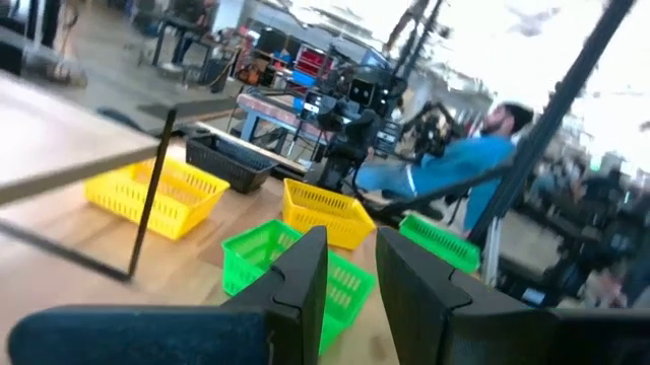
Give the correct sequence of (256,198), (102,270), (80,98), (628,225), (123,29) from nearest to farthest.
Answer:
1. (102,270)
2. (256,198)
3. (628,225)
4. (80,98)
5. (123,29)

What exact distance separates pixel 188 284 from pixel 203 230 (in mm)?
113

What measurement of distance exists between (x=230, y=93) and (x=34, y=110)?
359.5 cm

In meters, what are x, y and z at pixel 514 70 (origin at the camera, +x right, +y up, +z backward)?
(1.796, 1.106, -3.132)

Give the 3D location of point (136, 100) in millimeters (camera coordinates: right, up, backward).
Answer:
(-1747, 776, -2989)

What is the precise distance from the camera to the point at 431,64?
3.247 metres

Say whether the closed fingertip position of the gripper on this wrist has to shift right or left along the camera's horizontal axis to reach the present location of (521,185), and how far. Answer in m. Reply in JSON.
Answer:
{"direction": "right", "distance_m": 0.401}

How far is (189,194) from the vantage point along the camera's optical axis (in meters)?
0.490

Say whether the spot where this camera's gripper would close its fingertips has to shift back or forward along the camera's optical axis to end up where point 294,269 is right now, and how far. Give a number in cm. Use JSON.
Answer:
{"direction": "back", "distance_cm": 3.7}

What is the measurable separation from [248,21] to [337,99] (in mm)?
3315

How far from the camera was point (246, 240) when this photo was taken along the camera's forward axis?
15.04 inches

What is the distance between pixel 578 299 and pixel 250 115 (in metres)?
1.608

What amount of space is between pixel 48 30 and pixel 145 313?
393.4 cm

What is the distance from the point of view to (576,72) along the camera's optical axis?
1.951 feet

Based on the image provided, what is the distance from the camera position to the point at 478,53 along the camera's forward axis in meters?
3.163

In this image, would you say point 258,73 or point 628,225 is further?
point 258,73

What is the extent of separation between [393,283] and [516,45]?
3709mm

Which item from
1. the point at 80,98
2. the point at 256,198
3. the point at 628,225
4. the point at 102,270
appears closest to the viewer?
the point at 102,270

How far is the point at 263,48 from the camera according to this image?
3.393m

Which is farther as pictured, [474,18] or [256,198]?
[474,18]

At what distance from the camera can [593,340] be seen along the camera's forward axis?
36 millimetres

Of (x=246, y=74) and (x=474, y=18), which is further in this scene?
(x=246, y=74)

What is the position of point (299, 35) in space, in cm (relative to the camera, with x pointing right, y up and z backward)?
(-28.4, 150.6, -329.7)

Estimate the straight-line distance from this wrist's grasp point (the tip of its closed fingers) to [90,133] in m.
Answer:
0.230

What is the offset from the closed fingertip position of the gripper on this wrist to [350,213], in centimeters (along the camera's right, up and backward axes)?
(3.5, -3.5, -52.2)

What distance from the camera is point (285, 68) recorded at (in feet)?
10.903

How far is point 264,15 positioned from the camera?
3.357 meters
